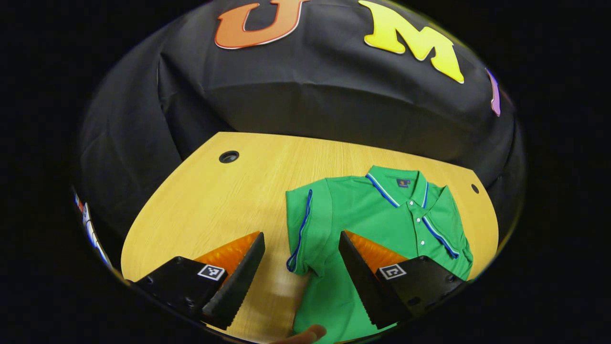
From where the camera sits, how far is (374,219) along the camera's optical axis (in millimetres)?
227

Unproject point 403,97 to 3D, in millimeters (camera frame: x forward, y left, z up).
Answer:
(287, -259, 227)

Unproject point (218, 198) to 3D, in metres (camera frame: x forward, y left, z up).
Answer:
(0.248, 0.159, -0.051)

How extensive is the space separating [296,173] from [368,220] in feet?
0.577

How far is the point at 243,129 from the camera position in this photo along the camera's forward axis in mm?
443

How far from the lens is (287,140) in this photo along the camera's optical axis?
425mm

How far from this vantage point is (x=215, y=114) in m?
0.403

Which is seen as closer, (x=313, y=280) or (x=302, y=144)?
(x=313, y=280)

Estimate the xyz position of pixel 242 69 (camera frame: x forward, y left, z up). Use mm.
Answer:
(293, 167, 320)

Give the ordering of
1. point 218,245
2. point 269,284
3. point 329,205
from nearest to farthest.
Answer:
1. point 269,284
2. point 218,245
3. point 329,205

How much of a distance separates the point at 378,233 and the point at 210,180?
1.117 ft

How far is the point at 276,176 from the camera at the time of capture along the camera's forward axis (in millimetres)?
307

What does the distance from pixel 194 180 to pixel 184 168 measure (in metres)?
0.072

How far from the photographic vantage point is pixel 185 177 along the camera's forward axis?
11.03 inches

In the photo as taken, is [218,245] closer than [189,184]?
Yes

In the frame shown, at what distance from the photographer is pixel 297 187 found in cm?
28.7

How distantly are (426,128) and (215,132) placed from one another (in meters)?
0.696

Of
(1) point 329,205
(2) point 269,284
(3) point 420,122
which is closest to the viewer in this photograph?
(2) point 269,284

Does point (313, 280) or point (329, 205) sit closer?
point (313, 280)

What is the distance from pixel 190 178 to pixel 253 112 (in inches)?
10.53

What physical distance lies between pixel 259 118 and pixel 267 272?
0.424m

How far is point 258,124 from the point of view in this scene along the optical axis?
425 mm

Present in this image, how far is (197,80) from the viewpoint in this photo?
29.0 centimetres
